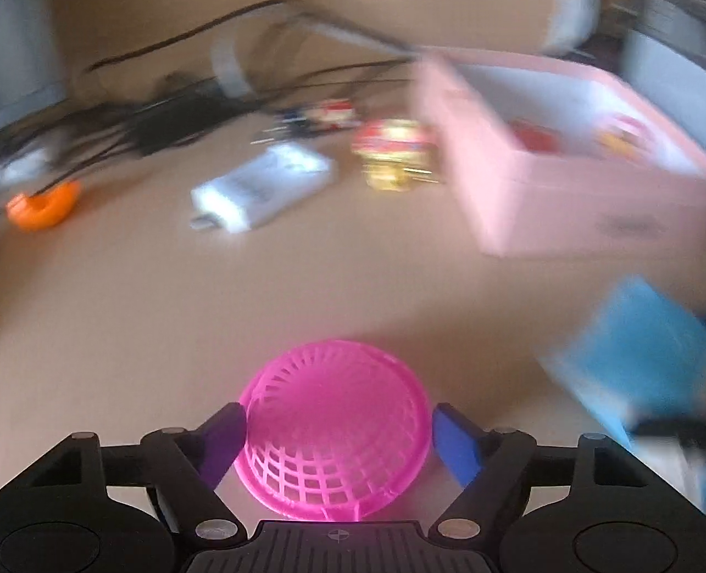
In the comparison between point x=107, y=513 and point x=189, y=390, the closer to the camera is point x=107, y=513.
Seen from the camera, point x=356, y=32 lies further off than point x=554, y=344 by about 16 centimeters.
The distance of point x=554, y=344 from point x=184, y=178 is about 29 centimeters.
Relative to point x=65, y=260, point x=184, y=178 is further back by 6 centimeters.
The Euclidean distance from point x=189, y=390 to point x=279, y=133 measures 25 centimeters.
